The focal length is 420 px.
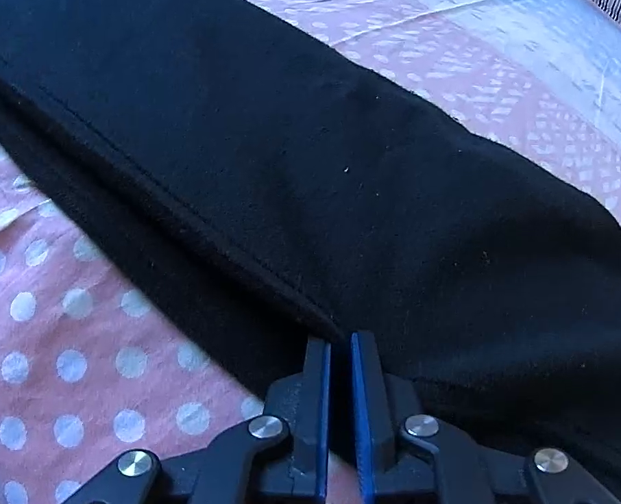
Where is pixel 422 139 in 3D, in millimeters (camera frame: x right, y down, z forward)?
(51, -52, 184)

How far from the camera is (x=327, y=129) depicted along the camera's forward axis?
0.177 metres

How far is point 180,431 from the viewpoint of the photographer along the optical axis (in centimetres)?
11.0

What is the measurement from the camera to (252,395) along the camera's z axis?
0.122 metres

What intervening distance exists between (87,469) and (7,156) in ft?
0.417

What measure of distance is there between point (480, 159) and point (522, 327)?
0.083 m

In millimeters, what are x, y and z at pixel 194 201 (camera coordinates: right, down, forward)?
(-40, -17, 140)

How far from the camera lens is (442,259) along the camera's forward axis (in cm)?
14.9

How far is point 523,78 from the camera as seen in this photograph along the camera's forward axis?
12.31 inches

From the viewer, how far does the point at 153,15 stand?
19.6 centimetres

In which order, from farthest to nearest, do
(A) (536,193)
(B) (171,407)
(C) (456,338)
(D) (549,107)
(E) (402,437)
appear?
(D) (549,107)
(A) (536,193)
(C) (456,338)
(B) (171,407)
(E) (402,437)

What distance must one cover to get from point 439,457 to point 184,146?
0.136 metres

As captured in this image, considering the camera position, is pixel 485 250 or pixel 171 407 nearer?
pixel 171 407

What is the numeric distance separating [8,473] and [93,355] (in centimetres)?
4.8

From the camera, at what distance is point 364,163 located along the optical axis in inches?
6.67

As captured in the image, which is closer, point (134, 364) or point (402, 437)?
point (402, 437)

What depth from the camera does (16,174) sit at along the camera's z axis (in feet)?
0.450

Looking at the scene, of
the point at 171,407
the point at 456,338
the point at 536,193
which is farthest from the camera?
the point at 536,193

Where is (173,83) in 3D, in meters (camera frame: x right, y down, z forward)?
(-0.062, -0.075, 0.171)

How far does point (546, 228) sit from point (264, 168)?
12.4cm

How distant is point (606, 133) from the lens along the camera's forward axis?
31.7cm

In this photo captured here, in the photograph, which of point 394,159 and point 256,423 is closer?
point 256,423

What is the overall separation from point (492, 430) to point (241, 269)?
100 millimetres
